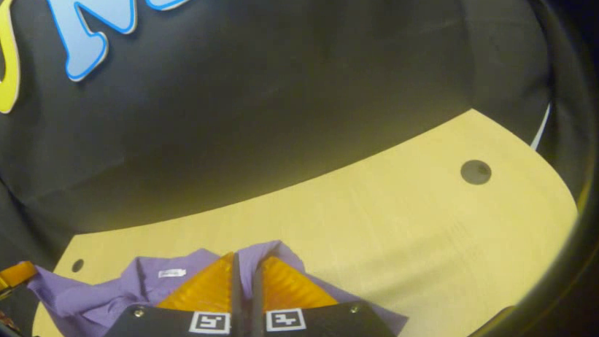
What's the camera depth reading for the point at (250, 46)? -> approximately 24.6 centimetres
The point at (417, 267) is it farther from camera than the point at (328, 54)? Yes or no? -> no
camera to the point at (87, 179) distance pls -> approximately 33.7 centimetres
